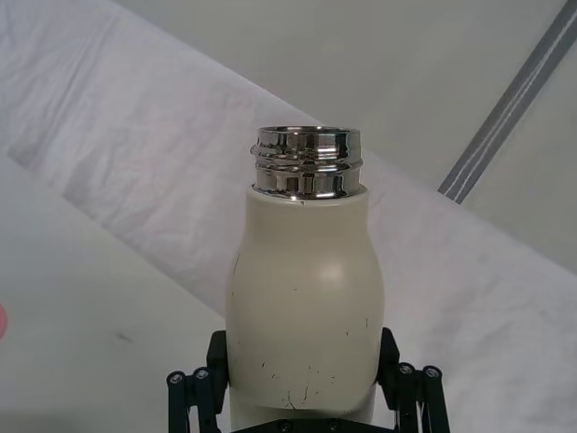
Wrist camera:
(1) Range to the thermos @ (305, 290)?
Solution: Around 129 millimeters
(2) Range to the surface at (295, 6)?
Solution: Around 816 millimeters
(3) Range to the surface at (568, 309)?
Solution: Around 477 millimeters
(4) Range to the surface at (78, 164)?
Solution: Around 636 millimeters
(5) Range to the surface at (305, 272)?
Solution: Around 129 millimeters
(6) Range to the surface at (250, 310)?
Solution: Around 138 millimeters
